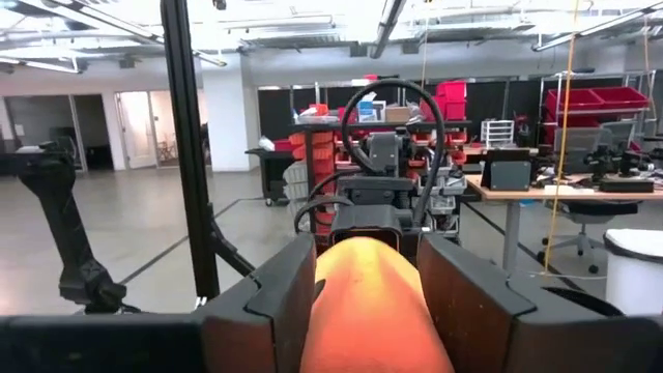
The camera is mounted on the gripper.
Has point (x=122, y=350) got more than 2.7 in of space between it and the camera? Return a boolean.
False
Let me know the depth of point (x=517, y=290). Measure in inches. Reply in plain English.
About 2.6 in.
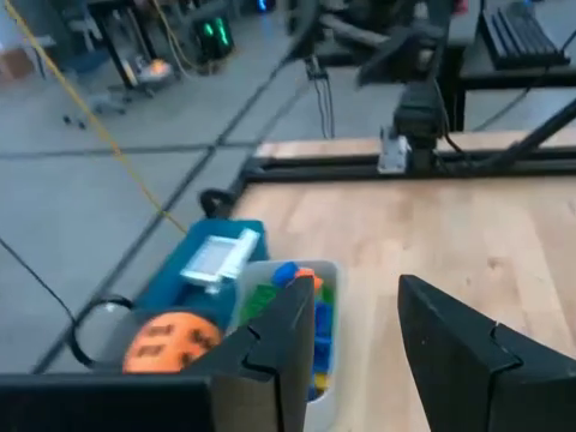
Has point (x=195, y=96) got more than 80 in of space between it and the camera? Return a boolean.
True
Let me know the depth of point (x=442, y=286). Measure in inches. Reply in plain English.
About 20.8 in.
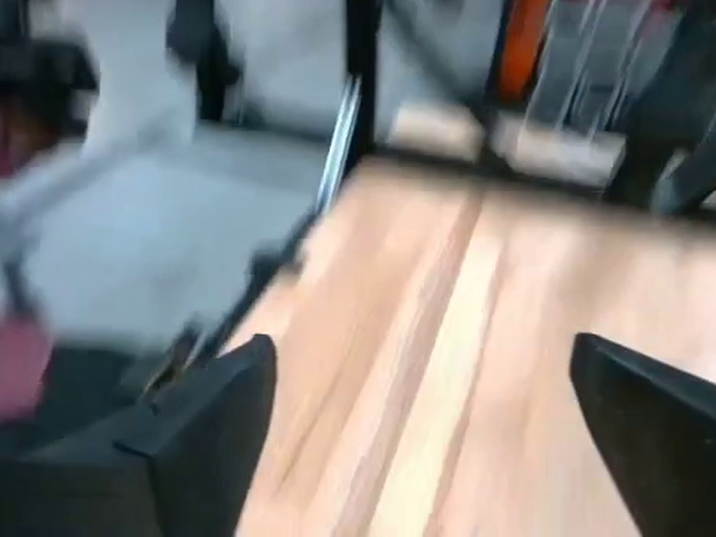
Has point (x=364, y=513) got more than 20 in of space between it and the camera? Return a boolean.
False
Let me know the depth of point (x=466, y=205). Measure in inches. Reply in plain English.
About 24.4 in.
